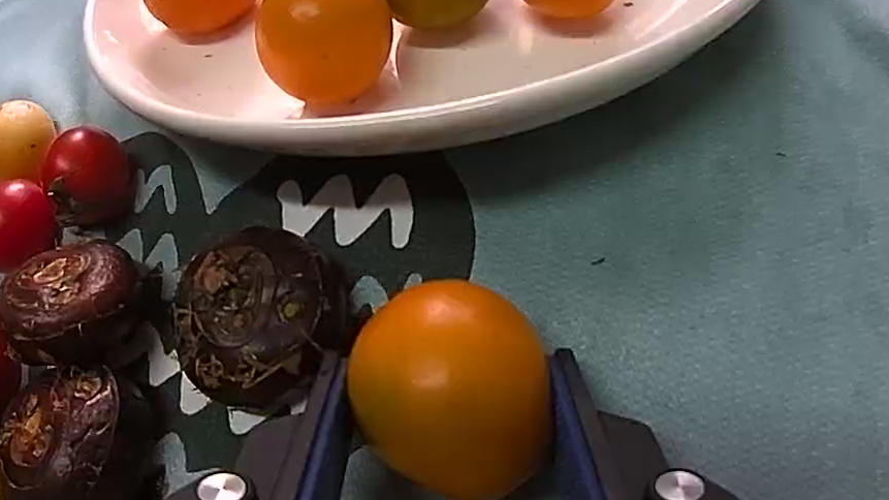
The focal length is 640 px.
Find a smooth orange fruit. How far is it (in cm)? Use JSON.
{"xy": [447, 371], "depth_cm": 10.1}
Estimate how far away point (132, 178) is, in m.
0.186
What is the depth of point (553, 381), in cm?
10.9
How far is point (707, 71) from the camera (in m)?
0.168
